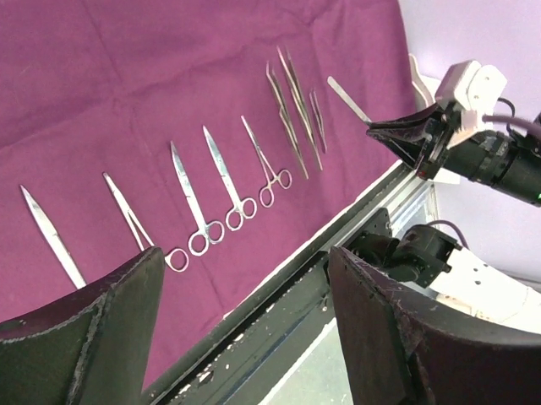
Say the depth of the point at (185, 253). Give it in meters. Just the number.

0.411

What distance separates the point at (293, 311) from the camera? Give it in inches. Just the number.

22.0

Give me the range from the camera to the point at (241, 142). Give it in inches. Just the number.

18.0

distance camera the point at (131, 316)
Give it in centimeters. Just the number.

10.4

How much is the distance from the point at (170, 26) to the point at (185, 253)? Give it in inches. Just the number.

9.7

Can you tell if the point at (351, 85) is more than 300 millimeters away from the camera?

Yes

